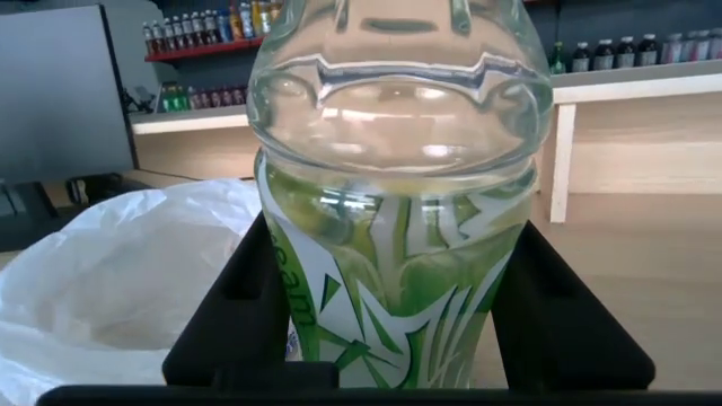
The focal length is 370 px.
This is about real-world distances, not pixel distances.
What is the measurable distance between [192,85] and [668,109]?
2.294m

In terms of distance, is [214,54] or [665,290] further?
[214,54]

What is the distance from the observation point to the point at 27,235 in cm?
70.8

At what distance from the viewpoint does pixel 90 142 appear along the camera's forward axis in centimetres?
67.3

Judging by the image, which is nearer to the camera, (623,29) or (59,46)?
(59,46)

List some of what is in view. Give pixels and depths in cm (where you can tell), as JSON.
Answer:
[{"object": "white shopping bag", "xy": [102, 281], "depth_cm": 41.5}, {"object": "bottle", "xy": [397, 214]}]

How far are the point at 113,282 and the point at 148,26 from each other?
1.934 meters

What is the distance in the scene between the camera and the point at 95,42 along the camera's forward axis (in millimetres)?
641

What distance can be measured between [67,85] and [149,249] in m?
0.432

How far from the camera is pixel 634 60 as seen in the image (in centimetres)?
158.4

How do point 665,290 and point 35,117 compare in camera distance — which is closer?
point 665,290

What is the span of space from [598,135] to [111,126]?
791 millimetres

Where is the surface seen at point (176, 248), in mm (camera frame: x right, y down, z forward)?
(-232, 59, 472)

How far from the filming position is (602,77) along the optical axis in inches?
18.50

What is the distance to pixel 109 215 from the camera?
408 millimetres

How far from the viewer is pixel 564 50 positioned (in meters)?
1.757

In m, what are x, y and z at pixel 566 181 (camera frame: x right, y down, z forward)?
(0.263, -0.027, 0.475)

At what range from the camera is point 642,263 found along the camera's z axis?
1.315 feet
